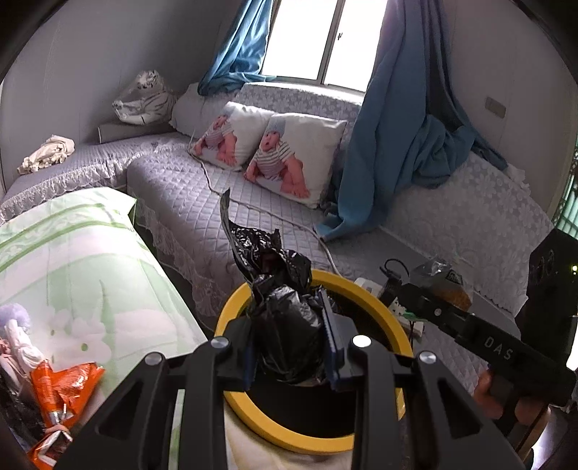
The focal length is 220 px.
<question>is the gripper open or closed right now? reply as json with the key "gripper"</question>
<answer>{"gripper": "open"}</answer>
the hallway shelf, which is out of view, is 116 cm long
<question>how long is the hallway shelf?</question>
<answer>116 cm long</answer>
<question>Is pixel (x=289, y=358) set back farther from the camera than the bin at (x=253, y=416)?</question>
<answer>no</answer>
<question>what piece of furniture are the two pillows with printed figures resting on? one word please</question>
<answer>sofa</answer>
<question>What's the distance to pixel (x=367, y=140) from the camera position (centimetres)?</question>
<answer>Around 75.0cm.</answer>
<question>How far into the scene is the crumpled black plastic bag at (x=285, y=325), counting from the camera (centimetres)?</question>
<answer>Looks like 8.8cm.</answer>
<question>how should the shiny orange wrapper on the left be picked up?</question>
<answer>pinch a raised fold gently</answer>
